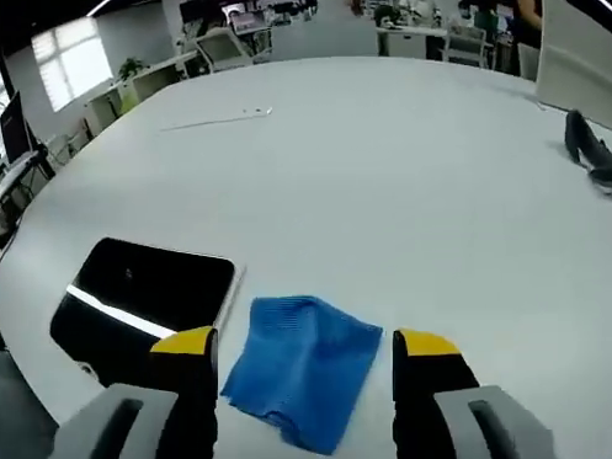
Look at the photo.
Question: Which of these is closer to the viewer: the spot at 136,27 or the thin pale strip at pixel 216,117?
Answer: thin pale strip at pixel 216,117

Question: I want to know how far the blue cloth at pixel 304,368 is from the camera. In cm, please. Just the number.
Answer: 13.7

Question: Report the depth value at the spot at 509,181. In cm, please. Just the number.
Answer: 26.7

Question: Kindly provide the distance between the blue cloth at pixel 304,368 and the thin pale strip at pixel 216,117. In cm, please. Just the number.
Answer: 52.6

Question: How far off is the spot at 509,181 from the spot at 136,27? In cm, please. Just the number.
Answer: 582.7

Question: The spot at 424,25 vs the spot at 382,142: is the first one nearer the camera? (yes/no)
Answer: no

